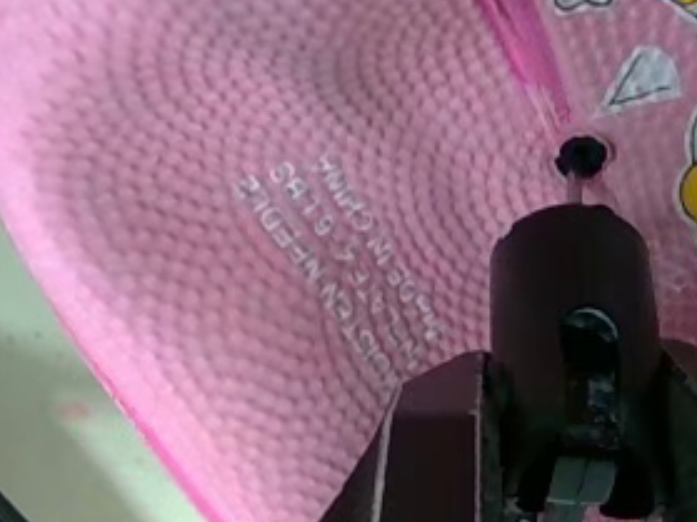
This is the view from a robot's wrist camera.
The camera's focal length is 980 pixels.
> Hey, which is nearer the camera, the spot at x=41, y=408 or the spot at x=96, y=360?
The spot at x=96, y=360.
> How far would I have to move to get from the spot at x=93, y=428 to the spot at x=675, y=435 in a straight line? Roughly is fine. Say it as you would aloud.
One hundred fifty-six millimetres.
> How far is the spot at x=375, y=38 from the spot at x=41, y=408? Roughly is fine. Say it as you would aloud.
One hundred forty-six millimetres.
